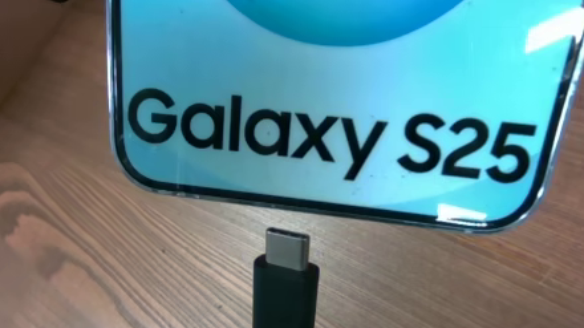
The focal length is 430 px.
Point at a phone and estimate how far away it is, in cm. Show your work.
Location: (368, 105)
Edges: (110, 112), (567, 112)
Apparent size = 567 - 110 = 457 px
Physical size ≈ 6.9 cm
Distance from the camera = focal length × physical size / apparent size = 430 × 6.9 / 457 = 6.5 cm
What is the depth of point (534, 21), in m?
0.058
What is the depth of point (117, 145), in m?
0.072
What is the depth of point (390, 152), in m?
0.065
